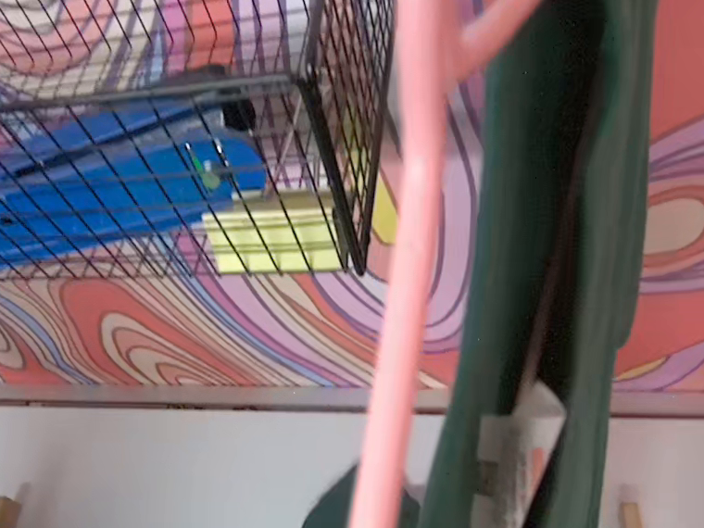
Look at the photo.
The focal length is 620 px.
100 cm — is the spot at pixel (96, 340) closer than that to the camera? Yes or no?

yes

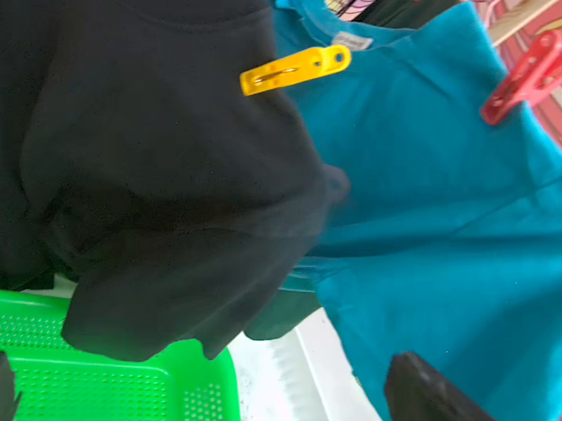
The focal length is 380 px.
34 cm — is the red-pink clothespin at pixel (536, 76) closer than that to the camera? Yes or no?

yes

